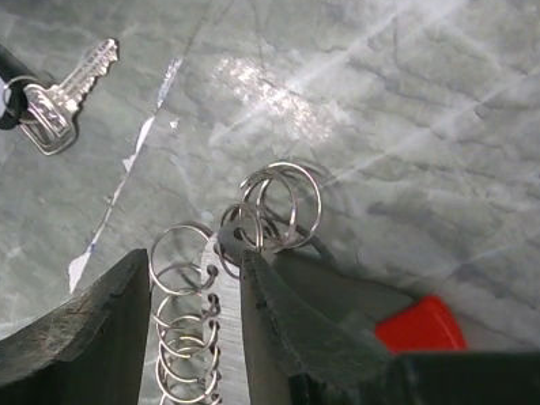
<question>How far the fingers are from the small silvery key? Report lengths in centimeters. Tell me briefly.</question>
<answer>It's 9.3 cm.</answer>
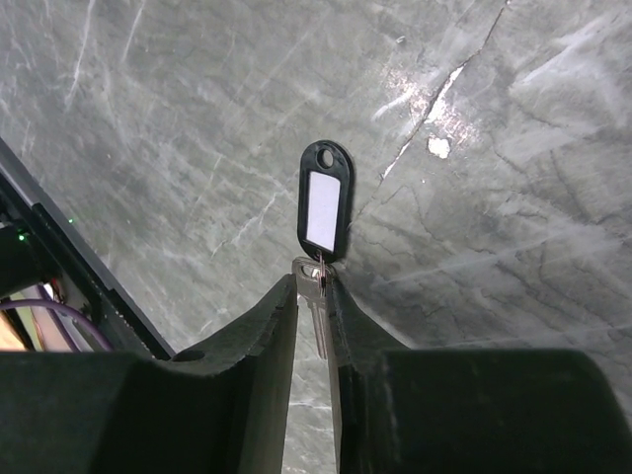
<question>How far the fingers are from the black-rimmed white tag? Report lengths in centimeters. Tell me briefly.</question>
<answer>It's 3.9 cm.</answer>
